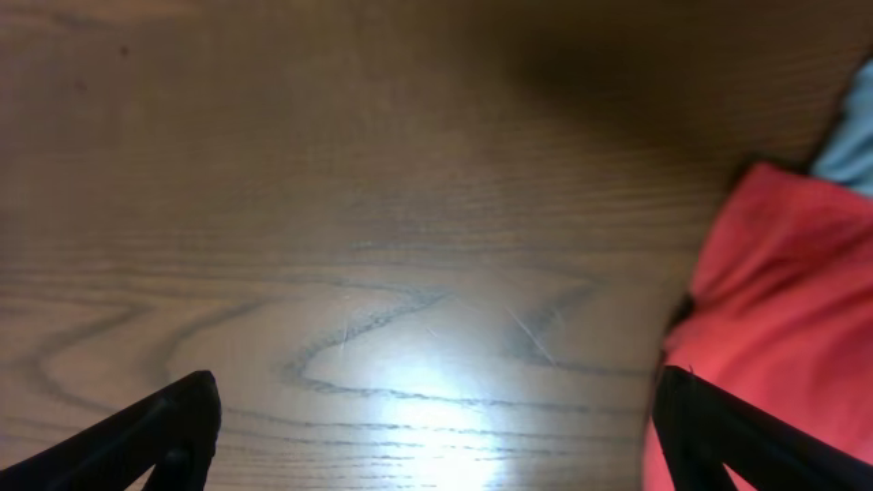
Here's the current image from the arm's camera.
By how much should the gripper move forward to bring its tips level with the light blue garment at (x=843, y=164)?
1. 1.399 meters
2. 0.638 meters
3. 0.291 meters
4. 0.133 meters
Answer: 4. 0.133 meters
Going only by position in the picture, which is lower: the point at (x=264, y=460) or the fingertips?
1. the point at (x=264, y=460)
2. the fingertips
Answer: 1. the point at (x=264, y=460)
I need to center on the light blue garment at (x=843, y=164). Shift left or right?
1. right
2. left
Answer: 1. right
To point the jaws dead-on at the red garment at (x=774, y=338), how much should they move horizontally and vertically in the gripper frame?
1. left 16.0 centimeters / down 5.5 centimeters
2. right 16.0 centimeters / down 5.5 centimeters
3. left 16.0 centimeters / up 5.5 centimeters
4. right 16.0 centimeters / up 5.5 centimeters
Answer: 2. right 16.0 centimeters / down 5.5 centimeters
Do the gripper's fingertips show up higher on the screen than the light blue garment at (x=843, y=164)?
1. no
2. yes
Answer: 1. no
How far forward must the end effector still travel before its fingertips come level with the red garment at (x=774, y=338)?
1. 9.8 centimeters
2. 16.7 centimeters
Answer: 1. 9.8 centimeters
